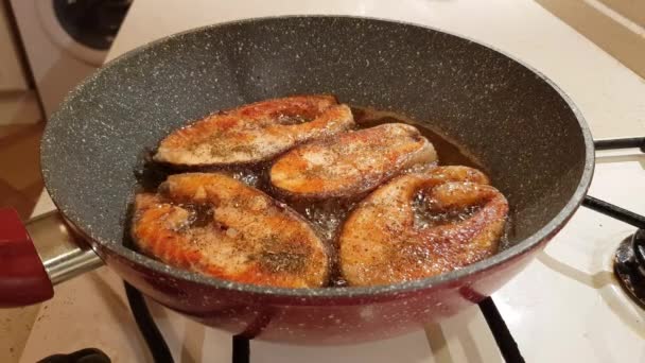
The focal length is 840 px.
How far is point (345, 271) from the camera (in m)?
0.448
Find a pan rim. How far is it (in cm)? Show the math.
Position in the image: (342, 291)
Endpoints: (45, 185), (588, 189)
Span in pixels = √((588 - 45)² + (189 - 185)²) = 543 px
Physical span ≈ 24.6 cm
Depth = focal length · physical span / span in pixels = 840 · 24.6 / 543 = 38.1 cm
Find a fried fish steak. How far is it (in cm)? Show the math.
Position in the image: (255, 131)
Endpoints: (153, 156), (350, 109)
Span in pixels = √((350 - 153)² + (156 - 109)²) = 203 px
Physical span ≈ 12.9 cm
Depth = focal length · physical span / span in pixels = 840 · 12.9 / 203 = 53.4 cm
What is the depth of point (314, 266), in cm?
44.5
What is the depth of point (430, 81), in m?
0.571
